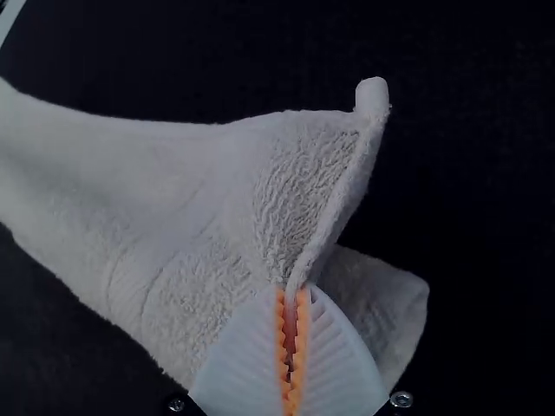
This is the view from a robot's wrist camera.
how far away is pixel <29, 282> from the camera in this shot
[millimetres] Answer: 317
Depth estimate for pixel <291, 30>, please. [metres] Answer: 0.239
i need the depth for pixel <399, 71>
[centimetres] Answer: 20.1
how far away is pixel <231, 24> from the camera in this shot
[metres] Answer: 0.264
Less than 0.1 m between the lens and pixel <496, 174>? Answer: No.
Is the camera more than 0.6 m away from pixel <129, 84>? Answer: No.
